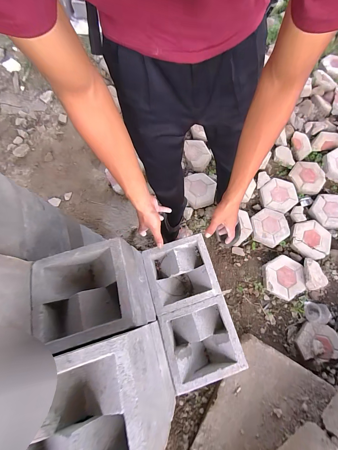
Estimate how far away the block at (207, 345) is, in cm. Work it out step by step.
Edges: (184, 308), (211, 384)
Real span ≈ 23.3 cm
Span in the image = sqrt((211 - 184)^2 + (384 - 308)^2) = 81 px
Focal length ≈ 220 px
Depth = focal length * real span / span in the image = 220 * 23.3 / 81 = 63.3 cm
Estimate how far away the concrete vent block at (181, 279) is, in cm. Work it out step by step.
Edges: (148, 284), (212, 263)
Real span ≈ 21.1 cm
Span in the image = sqrt((212 - 148)^2 + (284 - 263)^2) = 67 px
Depth = focal length * real span / span in the image = 220 * 21.1 / 67 = 69.3 cm
